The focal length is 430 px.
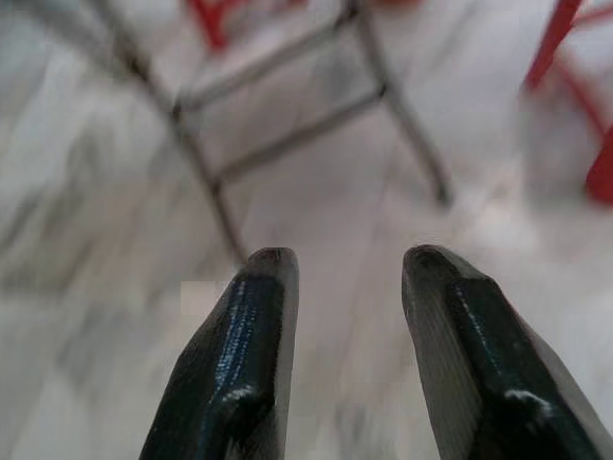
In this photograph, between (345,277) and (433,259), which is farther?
(345,277)

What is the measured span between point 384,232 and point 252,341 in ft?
2.539

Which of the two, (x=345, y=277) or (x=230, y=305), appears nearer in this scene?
(x=230, y=305)

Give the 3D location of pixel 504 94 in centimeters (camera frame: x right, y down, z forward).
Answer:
(40.6, -27.8, 86.4)

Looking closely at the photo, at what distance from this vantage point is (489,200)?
80.4 cm

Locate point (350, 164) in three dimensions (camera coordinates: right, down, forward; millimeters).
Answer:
(91, -137, 892)

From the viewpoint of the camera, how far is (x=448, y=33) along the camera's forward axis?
3.119ft

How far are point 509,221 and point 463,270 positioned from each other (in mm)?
792

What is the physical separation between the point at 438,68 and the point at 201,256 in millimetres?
649

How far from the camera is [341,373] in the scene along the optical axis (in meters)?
0.730

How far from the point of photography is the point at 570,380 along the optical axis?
0.059 metres

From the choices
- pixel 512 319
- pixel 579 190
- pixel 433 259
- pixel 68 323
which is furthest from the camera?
pixel 68 323

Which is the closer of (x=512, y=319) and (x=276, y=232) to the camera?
(x=512, y=319)

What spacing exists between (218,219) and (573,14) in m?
0.764

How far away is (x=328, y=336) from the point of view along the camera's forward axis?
0.767 m

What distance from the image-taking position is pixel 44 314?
38.13 inches

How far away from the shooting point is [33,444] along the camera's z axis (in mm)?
861

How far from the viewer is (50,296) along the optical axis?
0.984 metres

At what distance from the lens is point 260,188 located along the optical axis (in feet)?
3.052

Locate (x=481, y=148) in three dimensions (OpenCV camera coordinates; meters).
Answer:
(0.347, -0.162, 0.839)

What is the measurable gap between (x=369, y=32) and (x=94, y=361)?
829 millimetres

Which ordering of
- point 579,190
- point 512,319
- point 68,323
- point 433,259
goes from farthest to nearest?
1. point 68,323
2. point 579,190
3. point 433,259
4. point 512,319

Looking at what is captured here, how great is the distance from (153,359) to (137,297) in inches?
5.43
